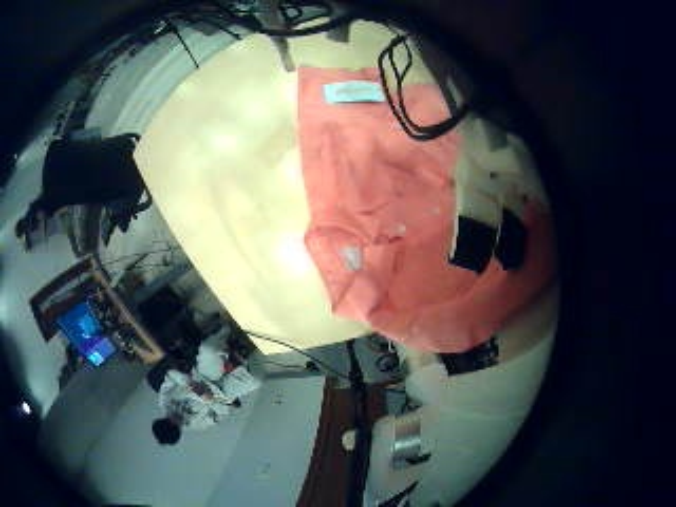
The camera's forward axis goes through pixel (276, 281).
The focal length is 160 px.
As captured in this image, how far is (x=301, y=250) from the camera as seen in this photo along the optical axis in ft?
0.97

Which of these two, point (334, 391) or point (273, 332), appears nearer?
point (273, 332)

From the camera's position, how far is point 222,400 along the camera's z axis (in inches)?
43.35

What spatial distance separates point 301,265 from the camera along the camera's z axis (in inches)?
12.18

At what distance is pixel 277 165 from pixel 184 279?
66.54 inches

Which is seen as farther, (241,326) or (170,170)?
(241,326)

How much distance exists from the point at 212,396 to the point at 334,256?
141.2cm

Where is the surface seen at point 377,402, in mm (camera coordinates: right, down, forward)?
(722, 874, 825)

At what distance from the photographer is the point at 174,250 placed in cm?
139.7

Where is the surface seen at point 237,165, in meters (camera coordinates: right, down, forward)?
(-0.071, -0.213, 0.246)

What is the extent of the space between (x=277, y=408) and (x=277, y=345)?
1560 mm

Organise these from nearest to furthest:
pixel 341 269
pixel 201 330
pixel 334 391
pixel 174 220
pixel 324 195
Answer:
1. pixel 324 195
2. pixel 341 269
3. pixel 174 220
4. pixel 334 391
5. pixel 201 330

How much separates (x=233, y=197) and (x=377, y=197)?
25.4cm

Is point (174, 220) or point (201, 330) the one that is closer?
point (174, 220)

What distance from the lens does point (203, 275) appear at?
404 mm

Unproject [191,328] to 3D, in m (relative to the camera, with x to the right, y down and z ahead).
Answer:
(-1.136, 0.634, 1.903)

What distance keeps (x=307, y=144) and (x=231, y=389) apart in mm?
1480

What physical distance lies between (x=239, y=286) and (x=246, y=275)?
3.9 centimetres

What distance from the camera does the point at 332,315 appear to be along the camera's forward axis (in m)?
0.35

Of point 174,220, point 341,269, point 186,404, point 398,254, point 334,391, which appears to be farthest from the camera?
point 334,391

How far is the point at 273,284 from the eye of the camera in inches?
13.81

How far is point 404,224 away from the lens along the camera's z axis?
0.19 metres

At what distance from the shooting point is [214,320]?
1.74 metres
